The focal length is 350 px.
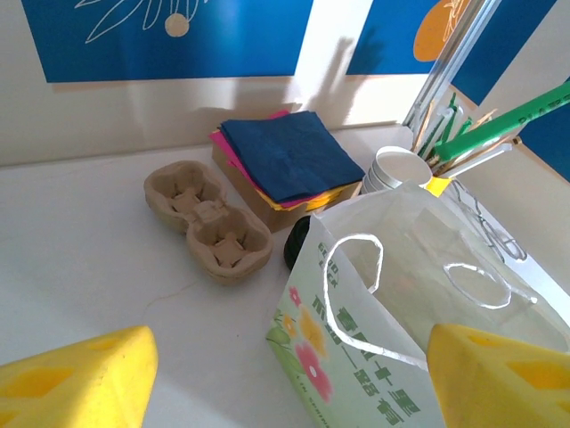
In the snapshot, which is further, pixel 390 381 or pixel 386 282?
pixel 386 282

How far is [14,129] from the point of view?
53.8cm

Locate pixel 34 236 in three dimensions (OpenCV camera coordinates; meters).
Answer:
(-0.352, 0.032, 0.485)

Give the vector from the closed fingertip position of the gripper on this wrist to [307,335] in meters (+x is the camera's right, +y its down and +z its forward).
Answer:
(0.020, 0.086, 0.252)

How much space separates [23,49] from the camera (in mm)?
467

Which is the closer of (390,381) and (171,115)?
(390,381)

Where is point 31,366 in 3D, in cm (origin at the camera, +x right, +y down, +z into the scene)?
(-5.2, 3.1, 7.1)

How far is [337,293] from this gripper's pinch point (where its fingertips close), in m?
0.186

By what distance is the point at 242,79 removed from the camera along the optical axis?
2.118ft

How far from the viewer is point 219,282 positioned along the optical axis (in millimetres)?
460

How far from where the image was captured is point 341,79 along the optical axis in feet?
2.450

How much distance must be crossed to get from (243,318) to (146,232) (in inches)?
7.86

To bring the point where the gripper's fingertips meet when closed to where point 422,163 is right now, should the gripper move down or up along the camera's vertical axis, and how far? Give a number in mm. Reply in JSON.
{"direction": "up", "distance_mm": 111}

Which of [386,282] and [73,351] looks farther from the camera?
[386,282]

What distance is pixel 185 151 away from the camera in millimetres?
669

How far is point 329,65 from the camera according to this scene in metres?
0.705

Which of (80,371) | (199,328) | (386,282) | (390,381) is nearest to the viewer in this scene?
(80,371)

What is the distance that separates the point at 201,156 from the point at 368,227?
1.366 ft

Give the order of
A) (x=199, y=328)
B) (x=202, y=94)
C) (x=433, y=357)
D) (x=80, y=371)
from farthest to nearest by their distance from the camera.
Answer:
1. (x=202, y=94)
2. (x=199, y=328)
3. (x=433, y=357)
4. (x=80, y=371)

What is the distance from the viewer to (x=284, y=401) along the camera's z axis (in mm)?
422

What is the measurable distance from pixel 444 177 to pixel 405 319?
0.307 m

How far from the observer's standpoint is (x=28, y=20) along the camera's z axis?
44.5cm

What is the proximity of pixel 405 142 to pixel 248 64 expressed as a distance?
0.455 m

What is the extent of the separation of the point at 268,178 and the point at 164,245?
0.192m

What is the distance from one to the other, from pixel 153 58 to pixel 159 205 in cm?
24.4

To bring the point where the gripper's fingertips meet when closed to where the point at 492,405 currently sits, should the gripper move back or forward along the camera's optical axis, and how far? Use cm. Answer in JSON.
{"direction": "back", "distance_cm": 2.7}

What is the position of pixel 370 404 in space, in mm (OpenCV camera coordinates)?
(68, 154, 281)
